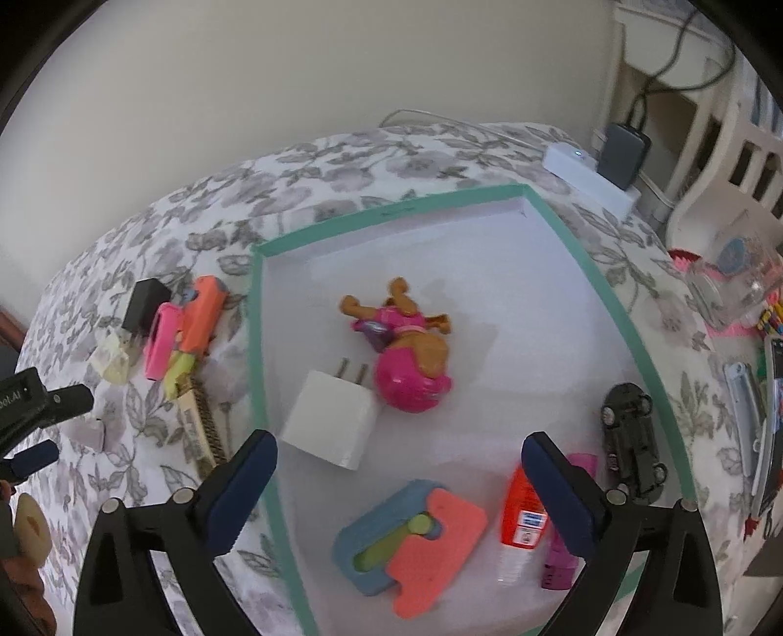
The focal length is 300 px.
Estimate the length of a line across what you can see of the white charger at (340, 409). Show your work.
Real size: about 4.2 cm
Edge pixels: (299, 394), (374, 423)
Size in the image = sqrt((374 - 299)^2 + (423 - 394)^2) = 80 px
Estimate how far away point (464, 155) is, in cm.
28.8
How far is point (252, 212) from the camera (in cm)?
27.6
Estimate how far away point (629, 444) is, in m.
0.121
